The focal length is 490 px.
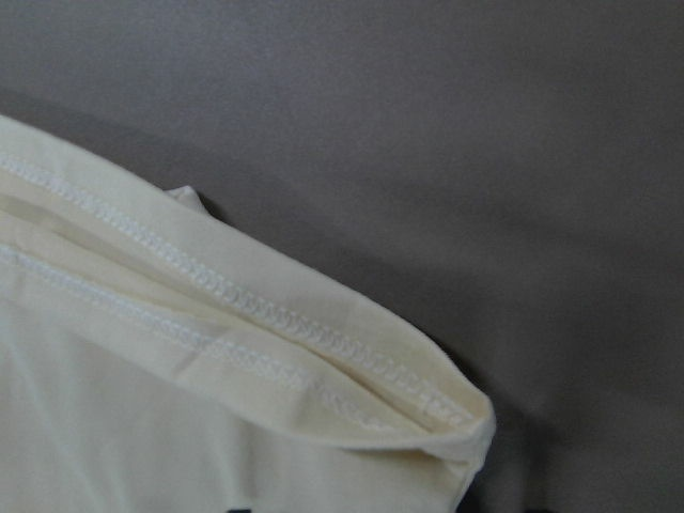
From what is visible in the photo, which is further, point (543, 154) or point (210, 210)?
point (210, 210)

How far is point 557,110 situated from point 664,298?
0.187ft

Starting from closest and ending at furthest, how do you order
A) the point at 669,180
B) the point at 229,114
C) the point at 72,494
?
1. the point at 669,180
2. the point at 229,114
3. the point at 72,494

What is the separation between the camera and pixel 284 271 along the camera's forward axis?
15.3cm

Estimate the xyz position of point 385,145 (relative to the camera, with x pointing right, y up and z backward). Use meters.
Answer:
(0.012, 0.032, -0.146)

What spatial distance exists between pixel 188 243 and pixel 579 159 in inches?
4.69

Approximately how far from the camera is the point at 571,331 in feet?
0.443

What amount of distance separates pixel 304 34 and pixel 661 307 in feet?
0.416

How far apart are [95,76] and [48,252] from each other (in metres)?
0.064

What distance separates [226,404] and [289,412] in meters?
0.022

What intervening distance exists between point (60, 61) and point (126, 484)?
0.152 meters

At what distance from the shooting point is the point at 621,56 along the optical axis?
128 millimetres

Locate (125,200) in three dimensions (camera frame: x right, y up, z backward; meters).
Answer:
(-0.074, 0.019, -0.168)

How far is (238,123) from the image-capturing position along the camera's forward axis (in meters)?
0.158

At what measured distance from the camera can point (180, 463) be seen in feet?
0.551

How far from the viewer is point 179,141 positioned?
16.4 centimetres

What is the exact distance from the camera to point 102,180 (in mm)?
171

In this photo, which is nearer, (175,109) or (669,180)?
(669,180)

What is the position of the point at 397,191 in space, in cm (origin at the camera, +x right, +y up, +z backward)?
(1.6, 1.9, -14.6)

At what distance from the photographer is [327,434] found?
0.145 meters

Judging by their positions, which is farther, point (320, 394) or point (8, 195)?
point (8, 195)

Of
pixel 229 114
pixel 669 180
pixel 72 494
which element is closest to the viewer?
pixel 669 180

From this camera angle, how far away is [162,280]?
165 mm
